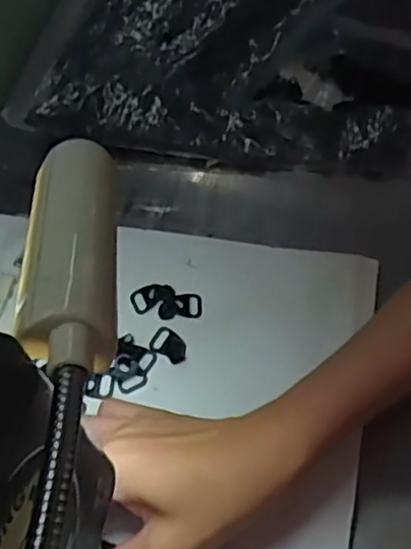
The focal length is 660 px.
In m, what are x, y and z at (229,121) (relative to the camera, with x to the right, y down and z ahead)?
(0.016, -0.104, 0.443)

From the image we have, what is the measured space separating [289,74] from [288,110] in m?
0.060

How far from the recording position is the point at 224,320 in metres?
0.392

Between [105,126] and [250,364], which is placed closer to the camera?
[250,364]

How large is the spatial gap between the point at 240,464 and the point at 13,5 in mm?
421

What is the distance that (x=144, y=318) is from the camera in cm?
39.2

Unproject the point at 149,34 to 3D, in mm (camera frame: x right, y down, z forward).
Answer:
(-40, -171, 464)

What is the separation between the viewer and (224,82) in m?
0.453

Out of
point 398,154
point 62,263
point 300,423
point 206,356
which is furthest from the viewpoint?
point 398,154

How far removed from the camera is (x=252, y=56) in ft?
1.529

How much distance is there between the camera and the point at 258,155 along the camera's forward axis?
17.45 inches

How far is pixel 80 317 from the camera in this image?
151 mm

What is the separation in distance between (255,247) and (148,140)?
0.369 feet

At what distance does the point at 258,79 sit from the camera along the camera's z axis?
0.454 metres

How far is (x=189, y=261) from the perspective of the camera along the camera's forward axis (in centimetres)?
41.3

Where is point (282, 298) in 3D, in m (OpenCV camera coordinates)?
(0.047, 0.014, 0.395)

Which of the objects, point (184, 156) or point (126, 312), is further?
point (184, 156)

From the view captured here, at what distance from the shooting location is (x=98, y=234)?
177 mm

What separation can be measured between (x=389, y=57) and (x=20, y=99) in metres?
0.252

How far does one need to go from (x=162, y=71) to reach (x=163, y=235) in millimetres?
121

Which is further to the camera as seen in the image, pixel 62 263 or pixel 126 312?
pixel 126 312

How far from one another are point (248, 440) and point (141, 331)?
4.42 inches

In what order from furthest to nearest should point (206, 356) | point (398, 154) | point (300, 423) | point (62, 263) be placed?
point (398, 154), point (206, 356), point (300, 423), point (62, 263)
